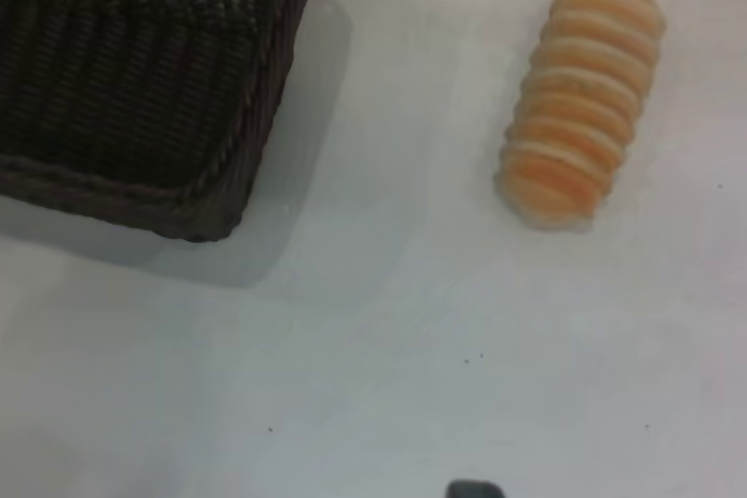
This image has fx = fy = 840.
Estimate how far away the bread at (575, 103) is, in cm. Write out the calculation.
Actual span ~ 6.4 cm
Opposite edges: (522, 86), (637, 124)
Span in pixels = sqrt((637 - 522)**2 + (124 - 86)**2) = 121 px
Depth = focal length * actual span / span in pixels = 840 * 6.4 / 121 = 44.4 cm
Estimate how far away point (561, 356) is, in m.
0.445
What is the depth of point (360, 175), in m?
0.496
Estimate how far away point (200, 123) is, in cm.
51.0
